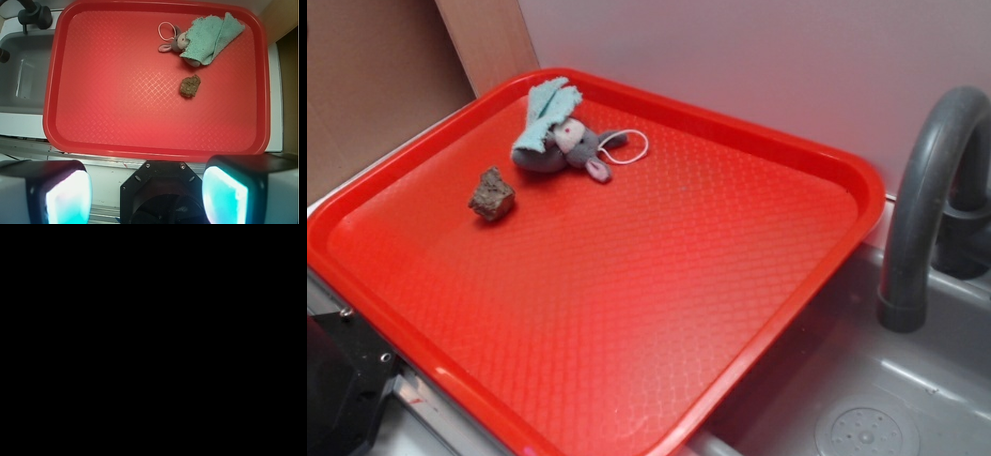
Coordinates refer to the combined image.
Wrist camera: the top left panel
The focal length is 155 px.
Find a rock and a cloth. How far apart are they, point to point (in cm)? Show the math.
Rock: at (190, 86), depth ≈ 26.3 cm
Cloth: at (210, 37), depth ≈ 26.0 cm
Difference in the image plane ≈ 9.4 cm
Depth difference = 26.3 − 26.0 = 0.3 cm
Total distance = √(difference in the image plane² + depth difference²) = √(9.4² + 0.3²) = 9.4 cm
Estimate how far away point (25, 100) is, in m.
0.309
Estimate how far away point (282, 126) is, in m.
0.277
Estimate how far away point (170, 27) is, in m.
0.295
